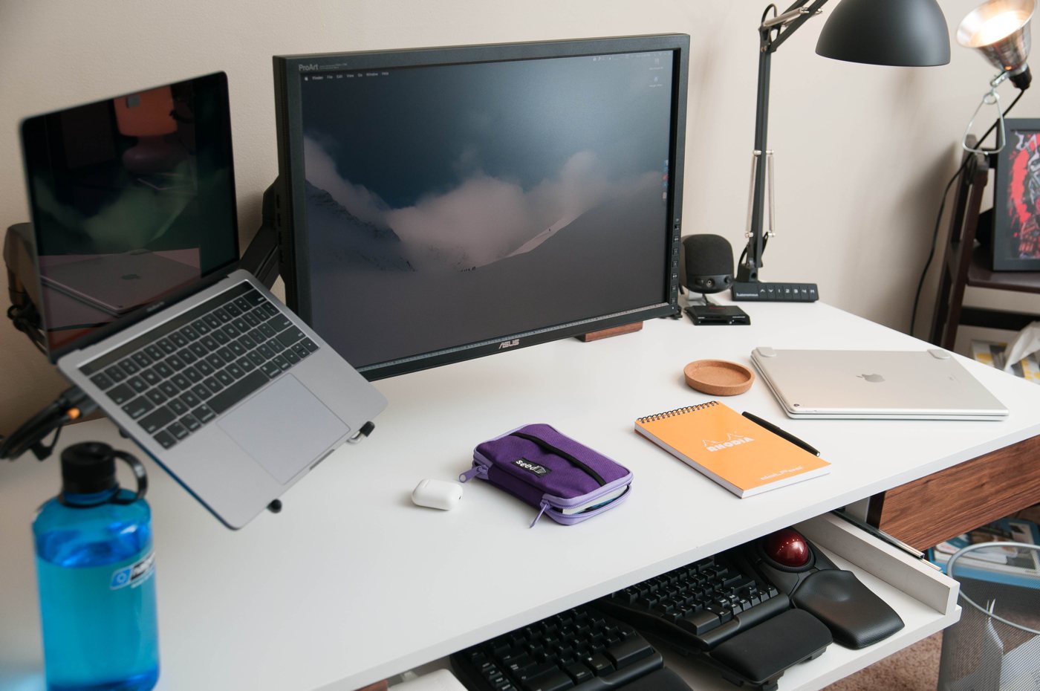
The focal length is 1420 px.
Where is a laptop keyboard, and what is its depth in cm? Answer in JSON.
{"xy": [200, 363], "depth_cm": 121.9}
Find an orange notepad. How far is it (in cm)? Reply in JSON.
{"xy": [731, 449], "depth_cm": 144.4}
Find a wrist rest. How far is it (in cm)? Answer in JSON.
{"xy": [847, 608], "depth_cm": 137.7}
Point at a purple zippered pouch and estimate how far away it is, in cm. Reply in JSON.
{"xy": [550, 473], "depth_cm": 134.4}
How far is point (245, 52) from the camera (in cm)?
155.7
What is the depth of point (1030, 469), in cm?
161.4
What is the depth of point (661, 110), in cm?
150.8
